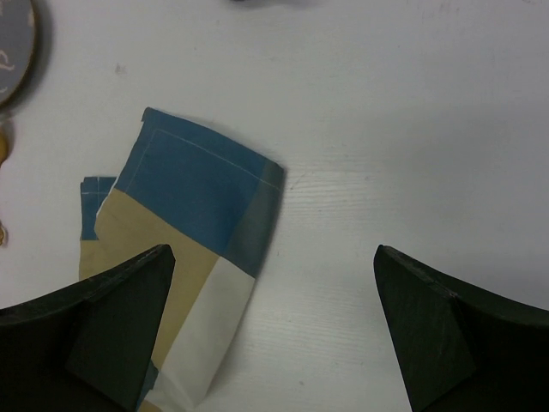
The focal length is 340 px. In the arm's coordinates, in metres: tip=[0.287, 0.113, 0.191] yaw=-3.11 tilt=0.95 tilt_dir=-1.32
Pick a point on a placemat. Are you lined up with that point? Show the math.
Placemat: pixel (193, 215)
Spot straight below the gripper: (331, 238)
Offset right in the picture ~ -0.135 m
Offset up in the picture ~ 0.024 m
Picture right, in the arm's axes = (cos(yaw), sin(yaw)) = (cos(-3.11), sin(-3.11)) = (-1.000, -0.032)
Picture up, in the arm's axes = (-sin(yaw), cos(yaw)) = (0.032, -1.000)
Move = offset right * picture right + offset up * picture up = -0.135 * (-1.000, -0.032) + 0.024 * (0.032, -1.000) = (0.136, -0.020) m
New position = tip + move = (0.287, 0.113) + (0.136, -0.020) = (0.423, 0.093) m
Length of the move = sqrt(0.136**2 + (-0.020)**2) = 0.137 m
Lined up (within 0.02 m)? 0.137 >= 0.02, so no
